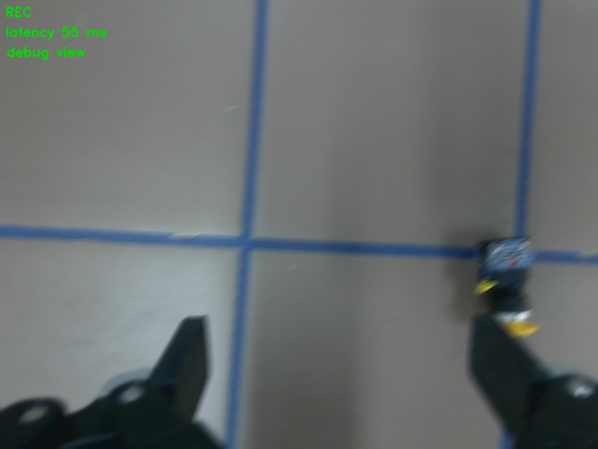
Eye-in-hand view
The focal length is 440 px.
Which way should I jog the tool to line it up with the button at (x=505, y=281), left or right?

right

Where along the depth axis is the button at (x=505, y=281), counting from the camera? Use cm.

35.8 cm

